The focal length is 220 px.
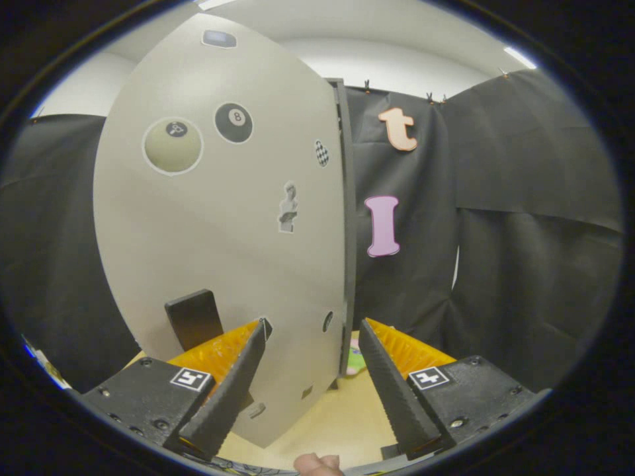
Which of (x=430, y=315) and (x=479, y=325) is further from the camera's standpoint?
(x=430, y=315)

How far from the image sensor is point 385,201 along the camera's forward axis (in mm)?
1032

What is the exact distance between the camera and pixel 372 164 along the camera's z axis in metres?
1.020

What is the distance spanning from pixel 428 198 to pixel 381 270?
524 mm

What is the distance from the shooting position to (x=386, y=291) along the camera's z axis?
114.3 cm

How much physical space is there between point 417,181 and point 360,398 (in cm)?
114.9

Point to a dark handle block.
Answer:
(195, 318)

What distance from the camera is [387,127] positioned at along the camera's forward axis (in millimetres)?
980

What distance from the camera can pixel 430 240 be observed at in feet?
3.611

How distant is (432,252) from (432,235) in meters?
0.112

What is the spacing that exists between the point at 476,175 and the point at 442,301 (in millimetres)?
882

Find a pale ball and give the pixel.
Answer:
(172,145)

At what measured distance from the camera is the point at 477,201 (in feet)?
2.938

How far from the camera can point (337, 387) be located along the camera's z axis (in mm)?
566

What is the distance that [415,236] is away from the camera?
1096mm

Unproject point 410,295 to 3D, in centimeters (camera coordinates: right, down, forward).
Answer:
(55.3, 38.0, 115.9)

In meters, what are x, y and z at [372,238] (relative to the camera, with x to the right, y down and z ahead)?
(0.276, 0.000, 1.058)
